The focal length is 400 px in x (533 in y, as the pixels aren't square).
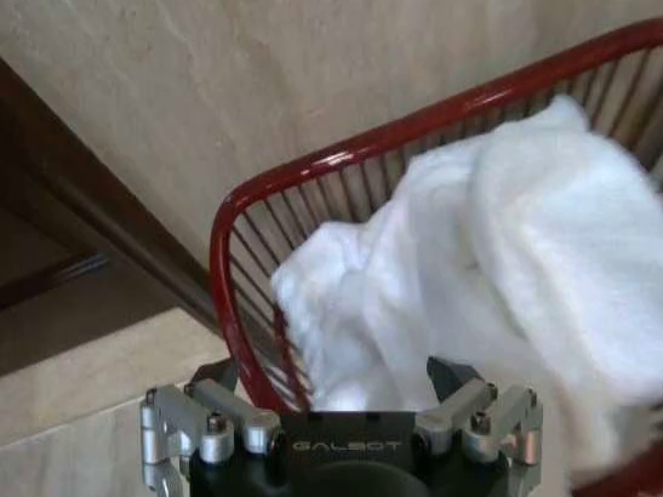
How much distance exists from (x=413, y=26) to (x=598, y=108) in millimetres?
199

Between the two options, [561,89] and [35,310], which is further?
[35,310]

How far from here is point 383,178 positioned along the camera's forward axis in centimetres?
37.8

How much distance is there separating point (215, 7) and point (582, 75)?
30.4cm

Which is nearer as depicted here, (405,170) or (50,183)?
(50,183)

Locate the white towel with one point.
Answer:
[506, 269]

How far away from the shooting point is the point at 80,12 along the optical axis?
233 mm

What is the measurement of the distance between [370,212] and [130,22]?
249mm

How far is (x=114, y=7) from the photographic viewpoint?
0.236 meters

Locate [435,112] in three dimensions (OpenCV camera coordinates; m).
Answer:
(0.090, -0.089, 0.341)

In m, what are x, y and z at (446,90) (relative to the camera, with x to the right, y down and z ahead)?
(0.100, -0.104, 0.344)

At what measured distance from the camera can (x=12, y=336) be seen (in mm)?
710

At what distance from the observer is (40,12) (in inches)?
8.98

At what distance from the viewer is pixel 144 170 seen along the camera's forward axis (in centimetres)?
33.7

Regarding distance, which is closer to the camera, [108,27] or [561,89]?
[108,27]

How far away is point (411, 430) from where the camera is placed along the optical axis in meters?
0.139

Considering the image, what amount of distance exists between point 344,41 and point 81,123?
0.677 feet

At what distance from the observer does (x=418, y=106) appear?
35.0cm
